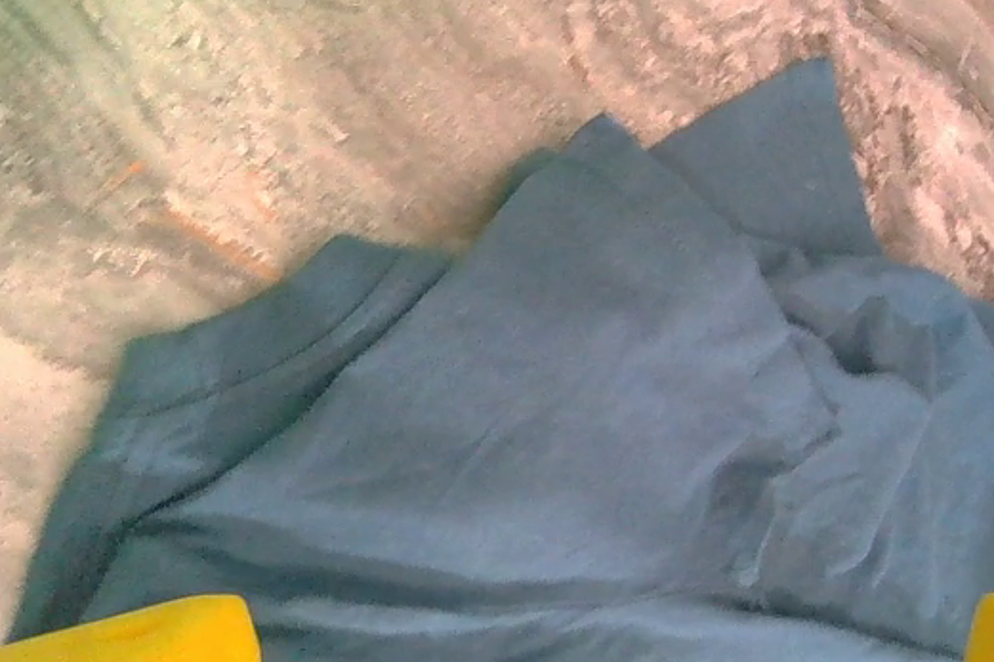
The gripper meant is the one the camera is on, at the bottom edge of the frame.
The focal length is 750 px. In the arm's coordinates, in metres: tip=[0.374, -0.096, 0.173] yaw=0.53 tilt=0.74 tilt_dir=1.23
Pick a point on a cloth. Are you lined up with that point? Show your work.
Cloth: at (630, 506)
Where the gripper would land if lowered straight down: (319, 480)
Gap right in the image ≈ 0.106 m
Gap up in the image ≈ -0.018 m
Image right, in the arm's axes = (cos(yaw), sin(yaw)) = (cos(0.53), sin(0.53)) = (0.863, 0.506)
Image up, in the arm's axes = (-sin(yaw), cos(yaw)) = (-0.506, 0.863)
Move = gap right × image right + gap up × image up = 0.106 × (0.863, 0.506) + (-0.018) × (-0.506, 0.863) = (0.101, 0.038) m
New position = tip + move = (0.374, -0.096) + (0.101, 0.038) = (0.475, -0.058) m
Length of the move = √(0.101² + 0.038²) = 0.108 m
Lined up (within 0.02 m)? 0.108 ≥ 0.02, so no
